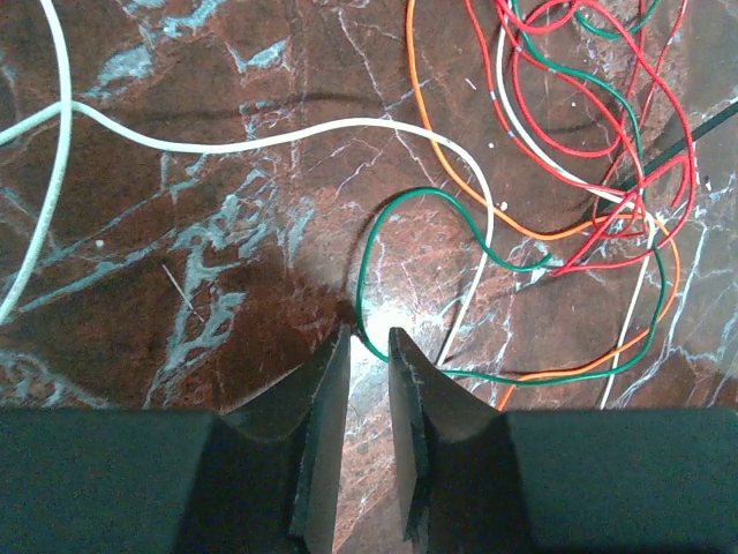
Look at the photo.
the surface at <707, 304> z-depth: 11.2 in.
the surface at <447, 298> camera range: 6.8 in.
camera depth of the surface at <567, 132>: 7.4 in.
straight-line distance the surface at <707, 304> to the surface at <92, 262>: 13.1 in.
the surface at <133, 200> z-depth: 4.5 in.
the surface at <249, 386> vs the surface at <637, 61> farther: The surface at <637, 61>.
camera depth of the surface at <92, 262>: 4.4 in.
